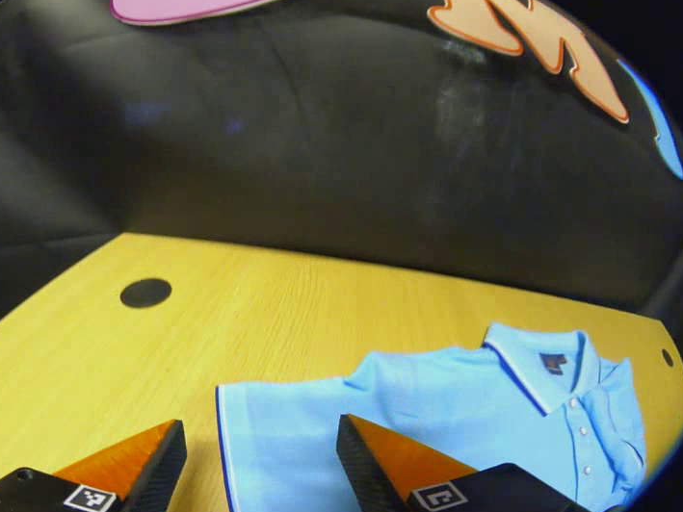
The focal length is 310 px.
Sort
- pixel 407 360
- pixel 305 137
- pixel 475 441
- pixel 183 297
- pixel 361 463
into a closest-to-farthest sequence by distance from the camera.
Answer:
pixel 361 463 < pixel 475 441 < pixel 407 360 < pixel 183 297 < pixel 305 137

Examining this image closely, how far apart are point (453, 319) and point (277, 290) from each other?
167mm

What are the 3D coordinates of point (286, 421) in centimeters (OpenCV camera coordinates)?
(-2.7, 10.6, 15.0)

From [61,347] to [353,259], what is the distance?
307 millimetres

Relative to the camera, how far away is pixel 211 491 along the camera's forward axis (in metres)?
0.10

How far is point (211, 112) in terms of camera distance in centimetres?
25.8

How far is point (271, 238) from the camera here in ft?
1.10

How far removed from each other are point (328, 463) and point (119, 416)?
0.13m

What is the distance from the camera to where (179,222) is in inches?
12.71

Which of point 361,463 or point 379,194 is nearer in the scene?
point 361,463

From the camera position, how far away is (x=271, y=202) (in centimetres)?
31.4

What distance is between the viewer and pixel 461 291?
0.33 m

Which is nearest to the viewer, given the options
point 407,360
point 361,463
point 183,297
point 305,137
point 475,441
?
point 361,463

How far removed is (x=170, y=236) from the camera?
13.21 inches

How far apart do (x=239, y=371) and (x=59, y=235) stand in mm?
352

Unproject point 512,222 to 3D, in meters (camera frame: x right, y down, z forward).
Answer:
(0.205, -0.049, 0.322)

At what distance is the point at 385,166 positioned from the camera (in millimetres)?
296

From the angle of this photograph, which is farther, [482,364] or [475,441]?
[482,364]

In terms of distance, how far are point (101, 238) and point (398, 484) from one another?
43.1 cm

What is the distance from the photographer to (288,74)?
0.24 m

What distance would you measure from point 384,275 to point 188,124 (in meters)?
0.27

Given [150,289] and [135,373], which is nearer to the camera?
[135,373]

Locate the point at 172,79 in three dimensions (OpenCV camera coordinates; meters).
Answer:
(-0.152, -0.216, 0.233)
